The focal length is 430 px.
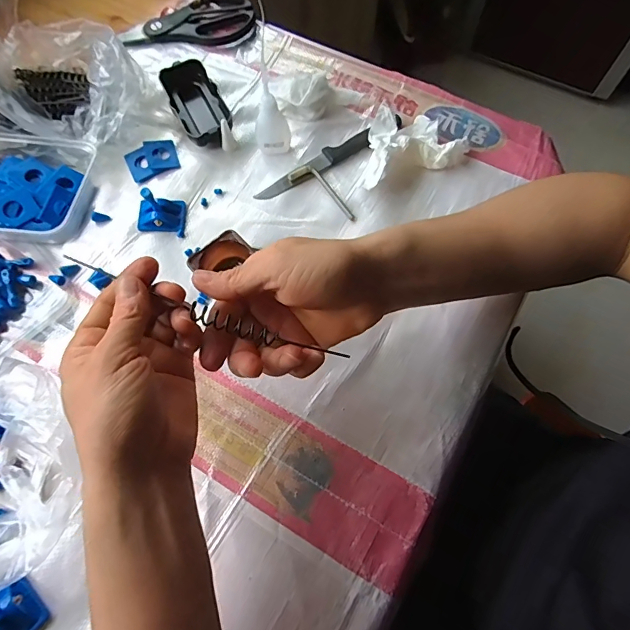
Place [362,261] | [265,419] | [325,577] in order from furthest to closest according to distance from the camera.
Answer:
[265,419], [325,577], [362,261]

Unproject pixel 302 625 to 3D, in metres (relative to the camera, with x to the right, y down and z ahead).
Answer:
(-0.009, 0.211, 0.290)

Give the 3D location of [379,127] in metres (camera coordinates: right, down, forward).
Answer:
(0.066, -0.190, 0.435)

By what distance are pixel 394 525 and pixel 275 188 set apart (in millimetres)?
328

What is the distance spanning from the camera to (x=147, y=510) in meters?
0.223

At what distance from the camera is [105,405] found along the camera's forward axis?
8.60 inches

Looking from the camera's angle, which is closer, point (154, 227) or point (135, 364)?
point (135, 364)

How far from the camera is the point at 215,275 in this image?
270mm

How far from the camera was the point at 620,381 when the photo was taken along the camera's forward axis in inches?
27.56

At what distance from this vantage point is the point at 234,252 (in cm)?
41.2

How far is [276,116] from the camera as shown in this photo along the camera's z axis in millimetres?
424

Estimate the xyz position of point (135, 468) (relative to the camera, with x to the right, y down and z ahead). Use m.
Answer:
(-0.093, 0.080, 0.223)

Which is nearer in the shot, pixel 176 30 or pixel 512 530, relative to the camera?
pixel 512 530

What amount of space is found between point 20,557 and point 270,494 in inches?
6.65

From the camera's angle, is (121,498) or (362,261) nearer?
(121,498)

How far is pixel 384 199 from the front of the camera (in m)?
0.435

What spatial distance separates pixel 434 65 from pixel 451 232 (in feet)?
5.633

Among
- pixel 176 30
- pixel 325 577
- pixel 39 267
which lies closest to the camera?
pixel 325 577

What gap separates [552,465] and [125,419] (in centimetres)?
34.9

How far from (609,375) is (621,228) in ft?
1.631

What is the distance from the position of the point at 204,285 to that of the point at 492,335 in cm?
24.6

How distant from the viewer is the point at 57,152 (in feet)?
1.445

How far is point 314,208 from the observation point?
1.427ft
